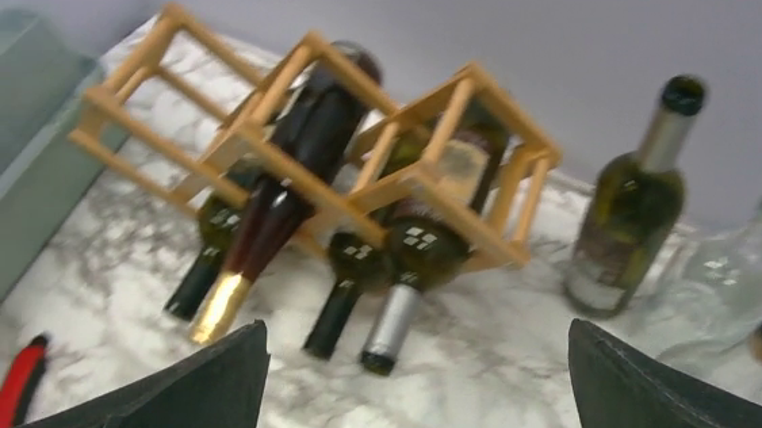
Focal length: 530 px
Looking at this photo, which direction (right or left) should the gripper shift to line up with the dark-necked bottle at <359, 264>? left
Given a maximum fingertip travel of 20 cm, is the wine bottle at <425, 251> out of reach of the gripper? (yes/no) yes
